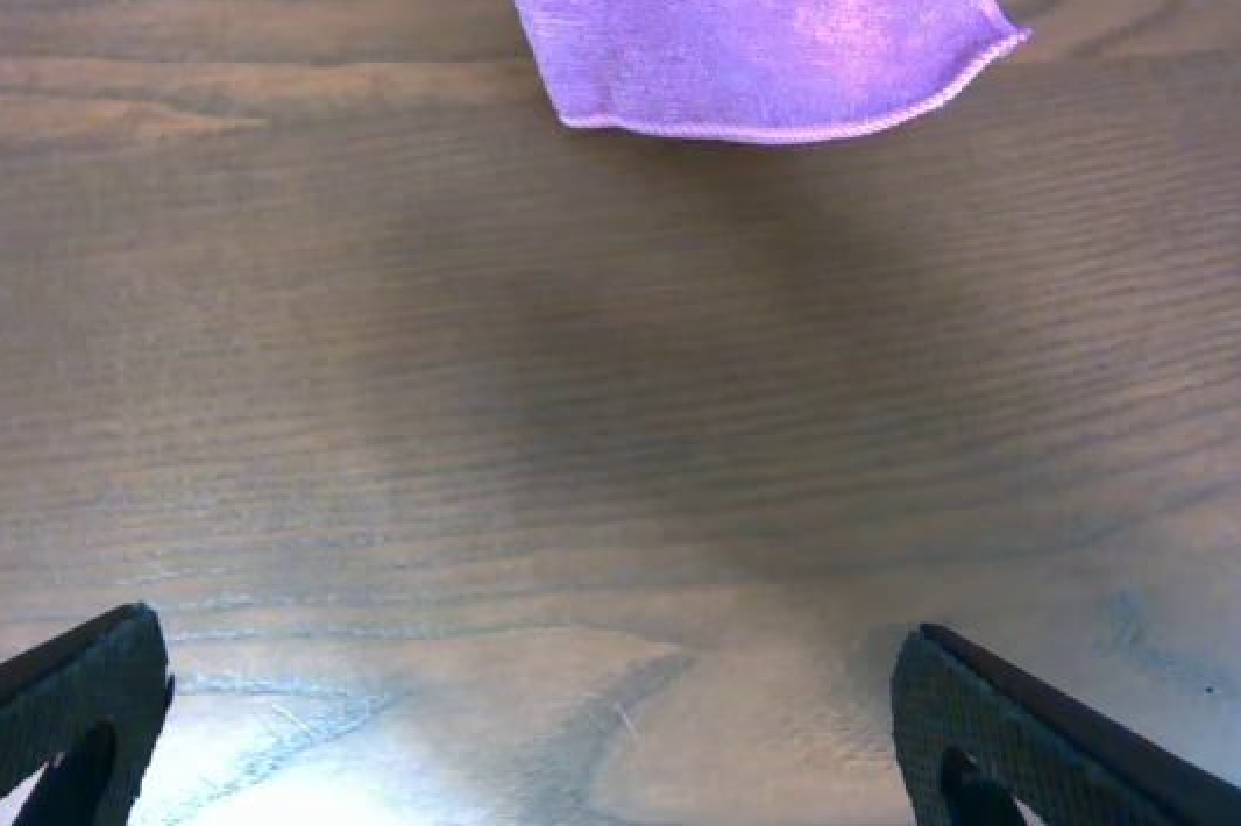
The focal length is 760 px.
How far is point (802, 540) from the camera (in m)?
0.22
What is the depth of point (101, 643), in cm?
8.0
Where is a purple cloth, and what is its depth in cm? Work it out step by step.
Position in the image: (753, 66)
Opposite edges: (539, 66), (983, 66)
Apparent span = 983 - 539 = 444 px
Real span ≈ 14.2 cm
Distance from the camera = focal length * real span / apparent span = 760 * 14.2 / 444 = 24.3 cm
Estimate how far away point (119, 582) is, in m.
0.21
